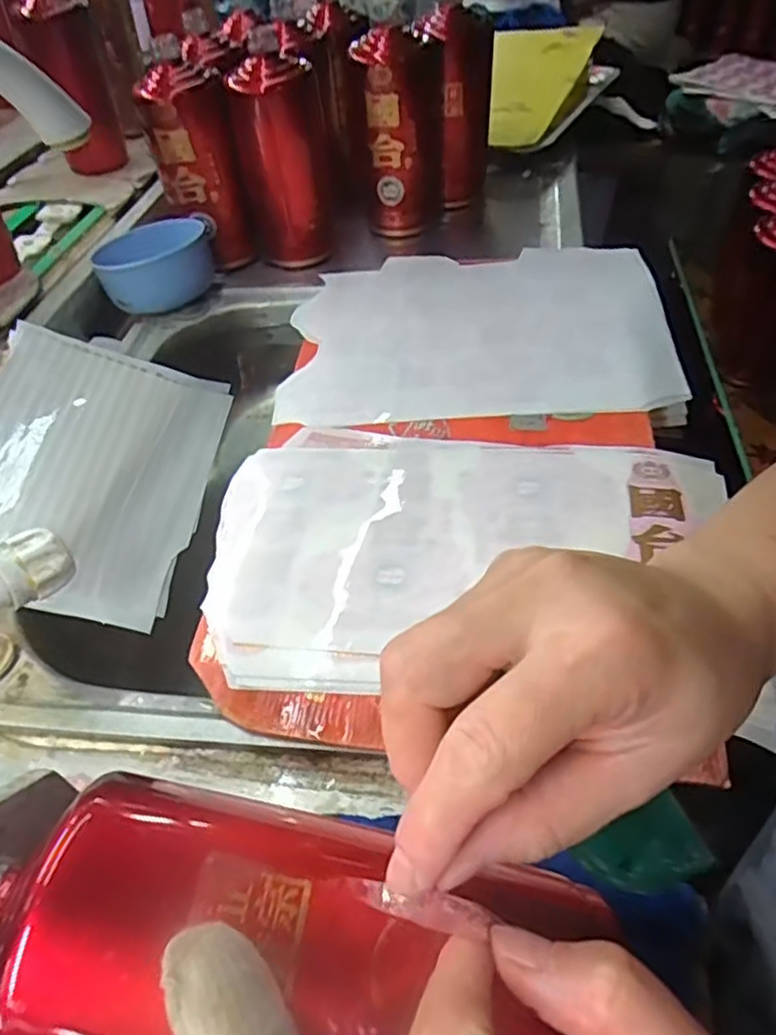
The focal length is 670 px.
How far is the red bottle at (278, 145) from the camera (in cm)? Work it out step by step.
Endpoints: (264, 51), (300, 268)
Actual span: about 21.4 cm
Span in the image = sqrt((300 - 264)^2 + (268 - 51)^2) = 220 px
Depth = focal length * actual span / span in the image = 670 * 21.4 / 220 = 65.2 cm
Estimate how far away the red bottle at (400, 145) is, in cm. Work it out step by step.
Endpoints: (394, 25), (394, 239)
Actual span: about 20.9 cm
Span in the image = 239 - 25 = 214 px
Depth = focal length * actual span / span in the image = 670 * 20.9 / 214 = 65.4 cm
